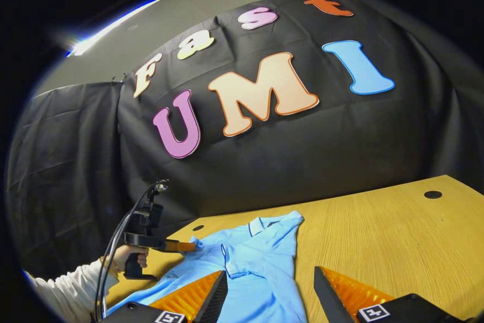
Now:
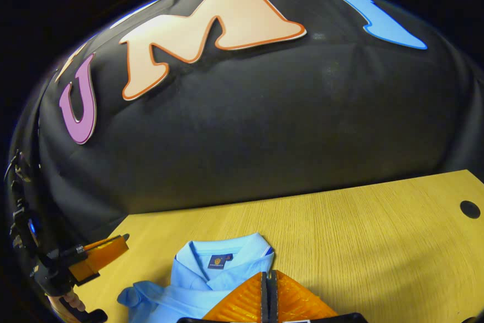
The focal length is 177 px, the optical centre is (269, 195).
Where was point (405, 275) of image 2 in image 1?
[370, 222]
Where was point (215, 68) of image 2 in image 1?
[276, 125]
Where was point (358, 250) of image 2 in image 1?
[346, 214]
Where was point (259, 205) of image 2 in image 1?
[299, 202]
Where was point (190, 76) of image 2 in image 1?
[262, 128]
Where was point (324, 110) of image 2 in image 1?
[331, 148]
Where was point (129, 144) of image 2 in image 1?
[222, 162]
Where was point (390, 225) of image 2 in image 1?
[368, 205]
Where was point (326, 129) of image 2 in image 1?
[333, 158]
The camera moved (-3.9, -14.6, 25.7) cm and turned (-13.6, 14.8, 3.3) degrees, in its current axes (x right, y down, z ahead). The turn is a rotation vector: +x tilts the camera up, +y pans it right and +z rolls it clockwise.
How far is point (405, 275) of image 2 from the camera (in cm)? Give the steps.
Same point in image 1: (370, 222)
Lens distortion: too large to triangulate
Depth by eye ~ 15.1 cm
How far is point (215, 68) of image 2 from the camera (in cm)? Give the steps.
Same point in image 1: (276, 125)
Lens distortion: too large to triangulate
Depth by eye ~ 21.0 cm
